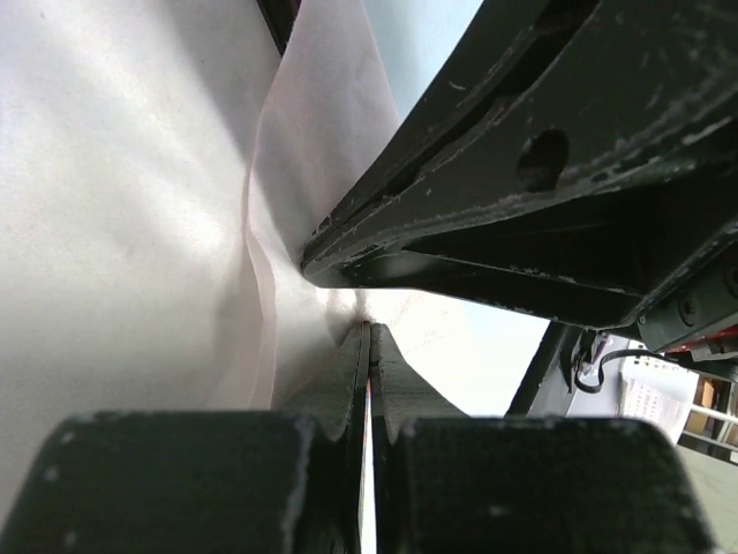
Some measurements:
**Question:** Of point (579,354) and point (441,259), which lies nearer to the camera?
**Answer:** point (441,259)

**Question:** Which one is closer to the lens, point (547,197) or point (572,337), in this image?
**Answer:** point (547,197)

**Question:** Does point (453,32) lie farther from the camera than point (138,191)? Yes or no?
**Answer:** yes

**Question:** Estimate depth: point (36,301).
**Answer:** 77 mm

